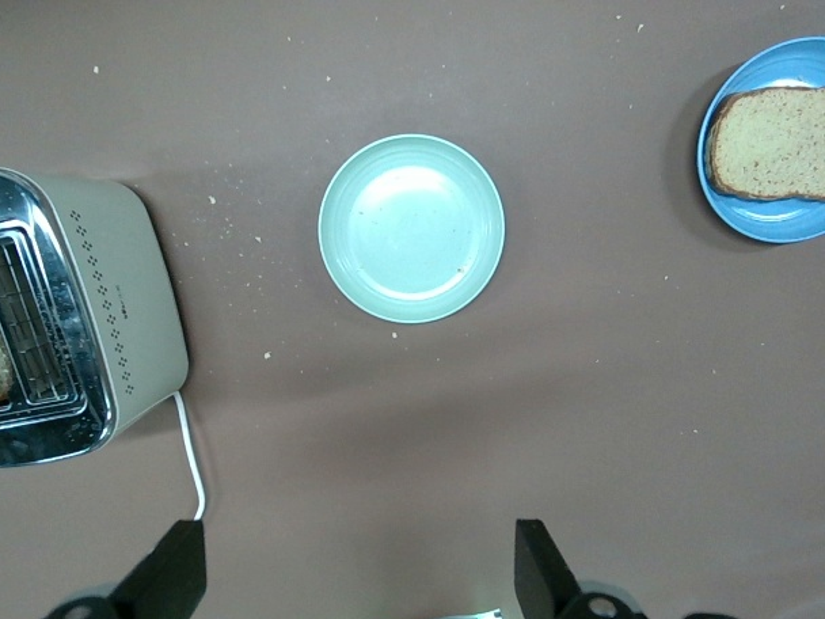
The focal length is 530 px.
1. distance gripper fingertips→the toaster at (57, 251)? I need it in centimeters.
38.5 centimetres.
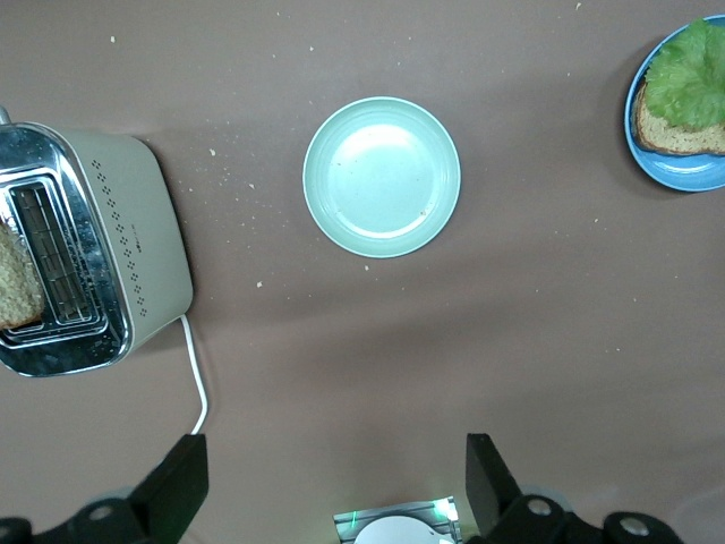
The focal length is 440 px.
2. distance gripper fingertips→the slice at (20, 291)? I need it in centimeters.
43.1 centimetres.
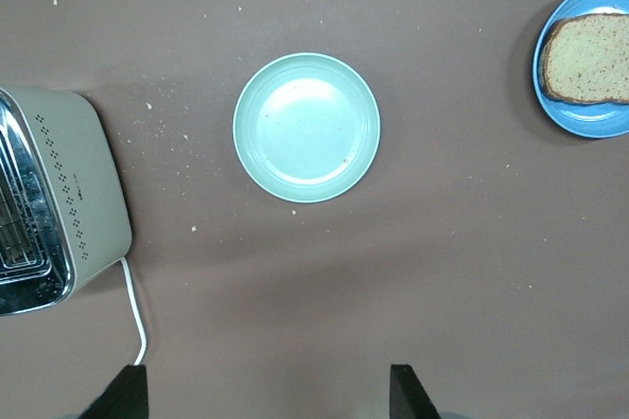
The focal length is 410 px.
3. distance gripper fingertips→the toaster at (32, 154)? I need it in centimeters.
38.2 centimetres.
